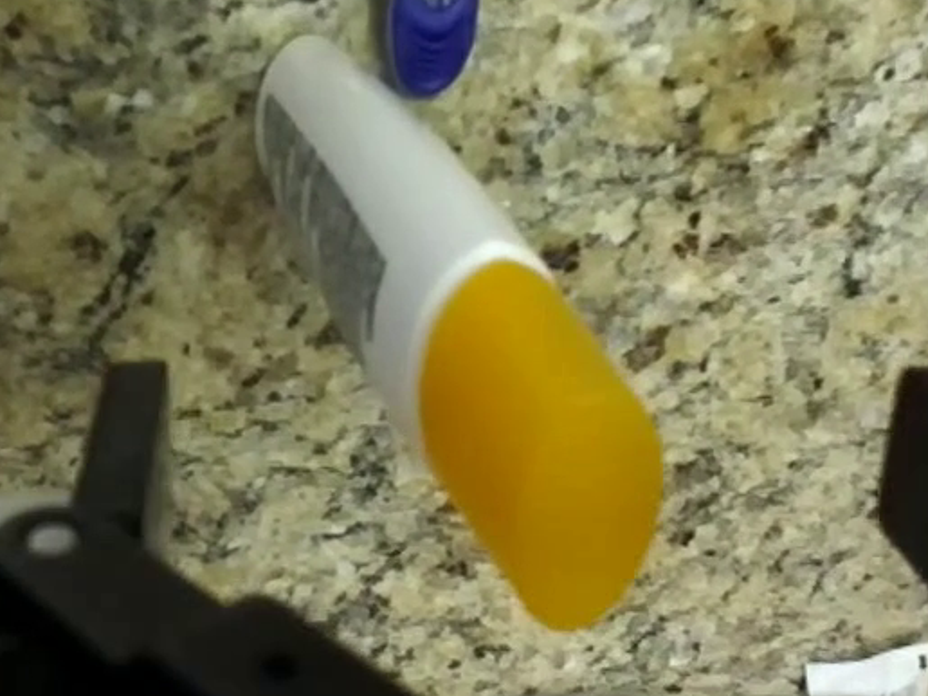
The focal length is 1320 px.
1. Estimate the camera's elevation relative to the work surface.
It's 0.217m up.
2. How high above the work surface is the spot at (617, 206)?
Its height is 0.000m.
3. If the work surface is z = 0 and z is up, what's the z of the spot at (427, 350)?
It's 0.091m up.
